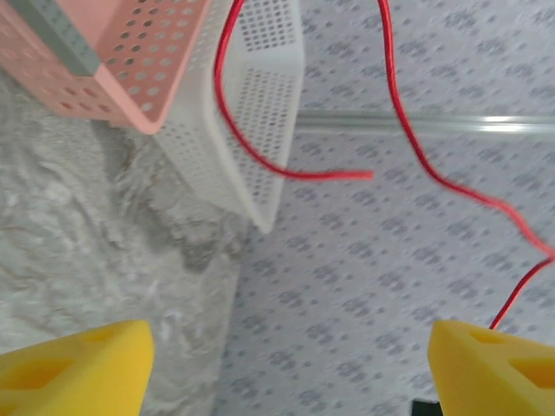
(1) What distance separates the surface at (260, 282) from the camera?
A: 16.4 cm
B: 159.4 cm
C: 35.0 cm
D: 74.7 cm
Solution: D
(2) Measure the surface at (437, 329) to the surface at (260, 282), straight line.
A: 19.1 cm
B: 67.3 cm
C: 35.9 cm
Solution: B
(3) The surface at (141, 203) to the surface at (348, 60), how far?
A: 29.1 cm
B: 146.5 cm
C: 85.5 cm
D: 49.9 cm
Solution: D
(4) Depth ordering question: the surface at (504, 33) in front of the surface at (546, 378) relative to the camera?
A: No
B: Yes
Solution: A
